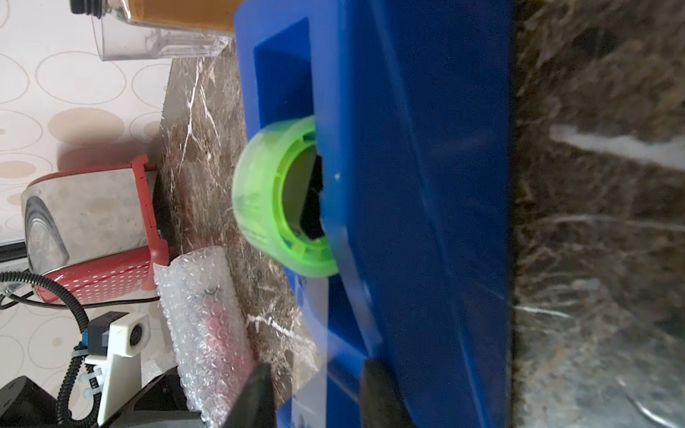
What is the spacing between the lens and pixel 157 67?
0.463m

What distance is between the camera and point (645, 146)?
0.290 ft

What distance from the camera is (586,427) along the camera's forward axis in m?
0.114

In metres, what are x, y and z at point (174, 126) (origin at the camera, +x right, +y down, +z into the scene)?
(-0.230, -0.112, 0.439)

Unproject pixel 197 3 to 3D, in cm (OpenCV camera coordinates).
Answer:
(-8.4, -11.3, 18.1)

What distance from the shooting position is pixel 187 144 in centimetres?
40.2

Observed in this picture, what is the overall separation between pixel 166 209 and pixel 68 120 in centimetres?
19.4

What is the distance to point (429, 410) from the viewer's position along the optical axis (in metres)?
0.104

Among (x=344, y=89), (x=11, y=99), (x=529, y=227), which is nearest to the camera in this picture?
(x=344, y=89)

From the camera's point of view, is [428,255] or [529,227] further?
[529,227]

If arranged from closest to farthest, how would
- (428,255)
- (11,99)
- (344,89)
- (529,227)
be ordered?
(344,89) → (428,255) → (529,227) → (11,99)

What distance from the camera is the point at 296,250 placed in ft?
0.288

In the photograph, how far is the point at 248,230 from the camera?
94mm

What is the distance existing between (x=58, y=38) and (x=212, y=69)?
24.2cm

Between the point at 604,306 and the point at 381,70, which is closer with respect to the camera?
the point at 381,70

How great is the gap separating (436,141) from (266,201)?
0.147 ft

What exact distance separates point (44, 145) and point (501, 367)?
2.256 feet

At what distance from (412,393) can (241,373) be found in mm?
252

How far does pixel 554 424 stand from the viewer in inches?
4.77

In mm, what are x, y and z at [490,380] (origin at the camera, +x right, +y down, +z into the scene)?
(46, 48, 116)

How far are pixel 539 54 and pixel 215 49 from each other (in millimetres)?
249

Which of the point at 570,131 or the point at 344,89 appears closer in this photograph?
the point at 344,89

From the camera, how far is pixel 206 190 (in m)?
0.373
